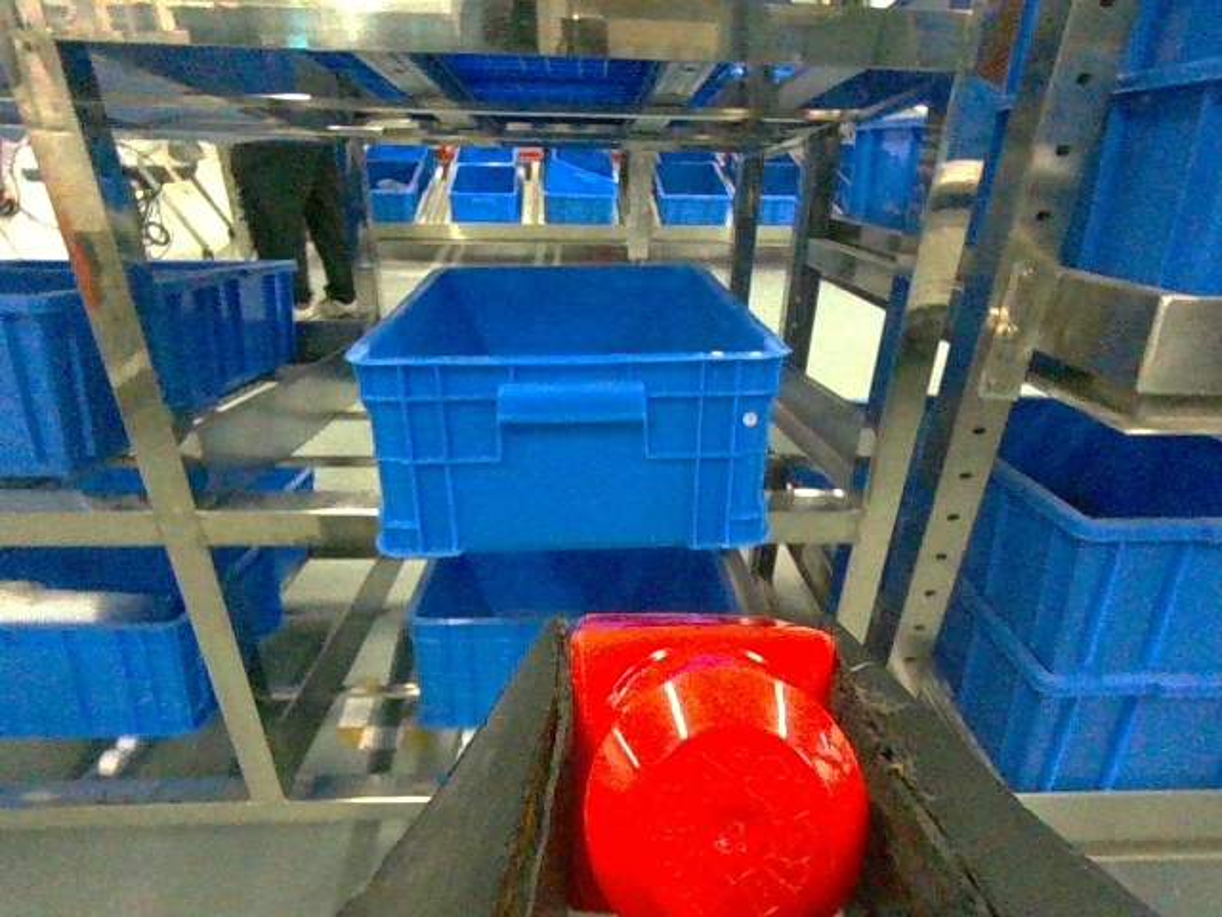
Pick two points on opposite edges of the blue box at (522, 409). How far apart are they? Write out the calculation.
Physical size ≈ 29.8 cm
Opposite edges: (371, 414), (771, 402)
Size in the image = √((771 - 371)² + (414 - 402)²) = 400 px
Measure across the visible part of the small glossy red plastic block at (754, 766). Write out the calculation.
Physical size ≈ 2.9 cm
Opposite edges: (573, 766), (856, 766)
Size in the image = 856 - 573 = 283 px
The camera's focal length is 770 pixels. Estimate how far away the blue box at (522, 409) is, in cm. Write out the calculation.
Distance from the camera = focal length · physical size / size in the image = 770 · 29.8 / 400 = 57.4 cm
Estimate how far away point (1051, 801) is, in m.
0.855
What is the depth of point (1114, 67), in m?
0.586
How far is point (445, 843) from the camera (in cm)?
6.4
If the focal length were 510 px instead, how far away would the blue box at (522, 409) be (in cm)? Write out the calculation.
Distance from the camera = focal length · physical size / size in the image = 510 · 29.8 / 400 = 38.0 cm
